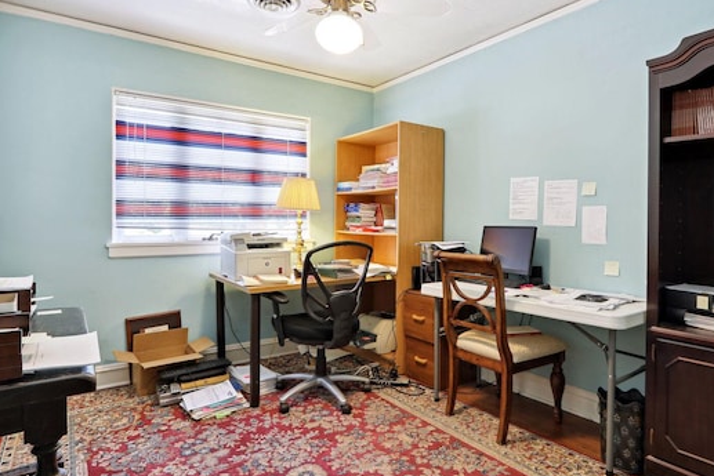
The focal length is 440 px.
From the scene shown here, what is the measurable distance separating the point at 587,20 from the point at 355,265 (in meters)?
2.28

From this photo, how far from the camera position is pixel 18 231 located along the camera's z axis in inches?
112

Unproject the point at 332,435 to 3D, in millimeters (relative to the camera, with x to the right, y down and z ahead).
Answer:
(-127, 1048, 2428)

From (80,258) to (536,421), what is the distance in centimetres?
305

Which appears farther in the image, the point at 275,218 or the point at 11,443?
the point at 275,218

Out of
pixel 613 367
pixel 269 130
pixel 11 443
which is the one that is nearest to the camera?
pixel 613 367

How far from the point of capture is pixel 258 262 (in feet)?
10.0

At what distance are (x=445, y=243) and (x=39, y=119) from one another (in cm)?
277

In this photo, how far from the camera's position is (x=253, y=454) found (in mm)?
2247

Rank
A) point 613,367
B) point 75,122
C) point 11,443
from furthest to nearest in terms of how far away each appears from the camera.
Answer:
point 75,122, point 11,443, point 613,367

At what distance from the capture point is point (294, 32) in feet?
9.93

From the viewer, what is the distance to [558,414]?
2.54 m

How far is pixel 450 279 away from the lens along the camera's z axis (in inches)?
98.1

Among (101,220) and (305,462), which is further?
(101,220)

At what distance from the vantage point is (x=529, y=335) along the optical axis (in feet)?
8.22

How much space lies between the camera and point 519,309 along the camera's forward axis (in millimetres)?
2296

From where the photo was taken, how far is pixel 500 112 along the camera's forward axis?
304cm

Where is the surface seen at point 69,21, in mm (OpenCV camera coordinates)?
(-1866, -1417, 2915)

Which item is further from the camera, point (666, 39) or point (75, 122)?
point (75, 122)

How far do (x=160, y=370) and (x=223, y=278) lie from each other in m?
0.71

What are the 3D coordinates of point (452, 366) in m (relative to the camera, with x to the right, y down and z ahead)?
(0.55, 0.73, 2.56)

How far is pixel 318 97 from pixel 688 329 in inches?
126

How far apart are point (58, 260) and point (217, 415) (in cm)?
147
